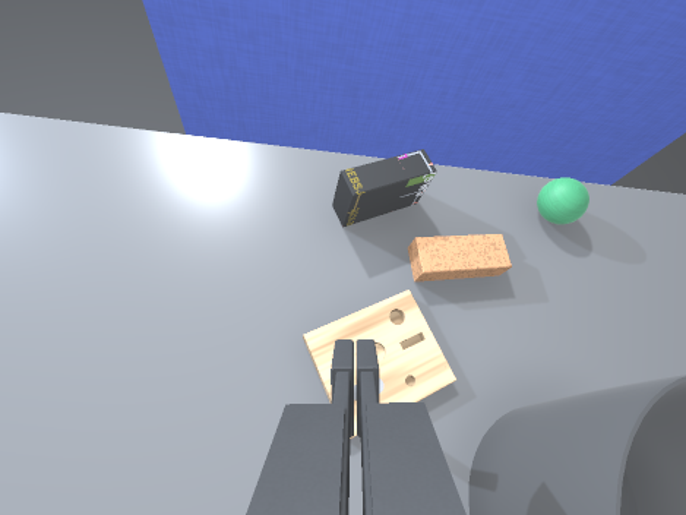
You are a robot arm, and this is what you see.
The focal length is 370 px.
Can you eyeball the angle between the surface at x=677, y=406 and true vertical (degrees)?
~4 degrees
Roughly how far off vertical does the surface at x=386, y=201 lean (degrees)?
~0 degrees
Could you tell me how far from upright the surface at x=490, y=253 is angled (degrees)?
~90 degrees
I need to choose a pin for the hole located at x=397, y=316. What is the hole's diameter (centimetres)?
~1 cm
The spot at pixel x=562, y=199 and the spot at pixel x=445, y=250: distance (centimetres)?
~11 cm
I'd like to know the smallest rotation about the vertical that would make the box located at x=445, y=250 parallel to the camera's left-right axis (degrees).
~7 degrees
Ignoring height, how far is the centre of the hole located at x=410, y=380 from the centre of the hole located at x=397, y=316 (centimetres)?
~4 cm
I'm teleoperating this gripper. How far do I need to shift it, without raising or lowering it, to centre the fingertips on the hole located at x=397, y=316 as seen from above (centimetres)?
~7 cm
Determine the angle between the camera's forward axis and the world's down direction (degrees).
~25 degrees
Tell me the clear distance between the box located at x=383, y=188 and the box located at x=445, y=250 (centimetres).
~3 cm
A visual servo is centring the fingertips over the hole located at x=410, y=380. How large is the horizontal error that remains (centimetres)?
~6 cm
